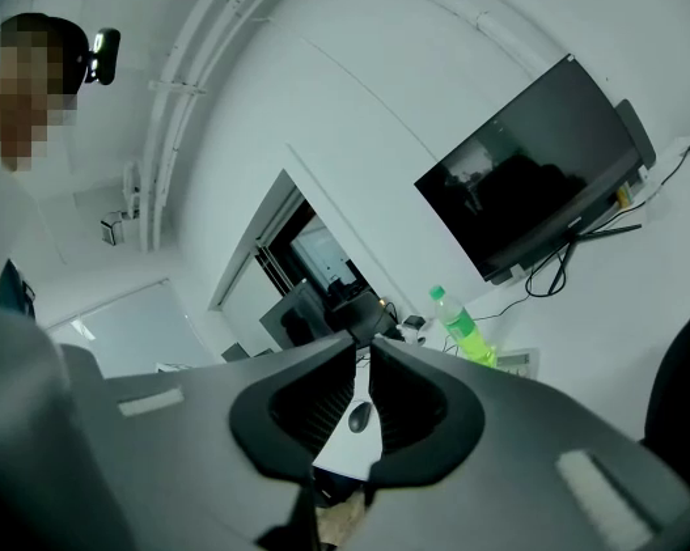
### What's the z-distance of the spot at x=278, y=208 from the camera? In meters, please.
1.278

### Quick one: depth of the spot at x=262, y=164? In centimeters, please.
102.7

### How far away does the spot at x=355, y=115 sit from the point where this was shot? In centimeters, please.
68.6

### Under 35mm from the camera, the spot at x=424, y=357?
No.

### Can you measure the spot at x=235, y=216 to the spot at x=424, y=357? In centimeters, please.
156.8

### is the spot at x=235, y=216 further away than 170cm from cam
No.

